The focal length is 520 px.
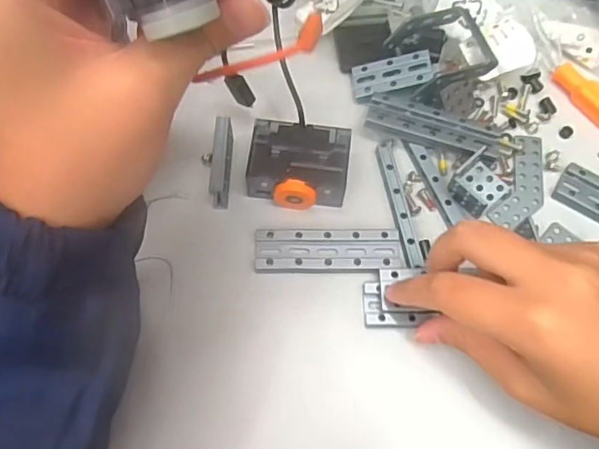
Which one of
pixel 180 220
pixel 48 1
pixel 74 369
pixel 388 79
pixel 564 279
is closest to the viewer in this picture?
pixel 48 1

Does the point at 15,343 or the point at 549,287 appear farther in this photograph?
the point at 549,287

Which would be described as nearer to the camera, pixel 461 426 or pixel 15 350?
pixel 15 350

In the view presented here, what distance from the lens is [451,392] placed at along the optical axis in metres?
0.266

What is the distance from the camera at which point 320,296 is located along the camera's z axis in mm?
281

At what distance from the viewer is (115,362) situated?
0.652ft

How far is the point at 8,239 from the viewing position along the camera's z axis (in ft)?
0.532

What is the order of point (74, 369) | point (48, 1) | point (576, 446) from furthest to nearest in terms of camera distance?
1. point (576, 446)
2. point (74, 369)
3. point (48, 1)

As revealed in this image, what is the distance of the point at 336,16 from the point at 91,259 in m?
0.213

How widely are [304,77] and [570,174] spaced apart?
174mm

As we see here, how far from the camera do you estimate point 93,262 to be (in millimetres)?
182

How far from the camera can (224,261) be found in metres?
0.289

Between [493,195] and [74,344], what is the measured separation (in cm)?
23.5

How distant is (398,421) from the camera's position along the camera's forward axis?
0.863 feet

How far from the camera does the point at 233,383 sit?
0.875ft

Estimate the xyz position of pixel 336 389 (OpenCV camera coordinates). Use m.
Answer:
(0.019, 0.086, 0.269)

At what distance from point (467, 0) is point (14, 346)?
1.076 ft

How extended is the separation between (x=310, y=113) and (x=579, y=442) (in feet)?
0.754

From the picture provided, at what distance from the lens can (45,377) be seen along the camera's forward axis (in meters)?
0.175

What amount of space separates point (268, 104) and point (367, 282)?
133 mm

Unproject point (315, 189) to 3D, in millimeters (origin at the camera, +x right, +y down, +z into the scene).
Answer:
(9, -20, 295)

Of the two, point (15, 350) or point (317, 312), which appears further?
point (317, 312)

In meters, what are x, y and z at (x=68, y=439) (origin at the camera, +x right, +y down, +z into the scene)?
(-0.082, 0.076, 0.181)
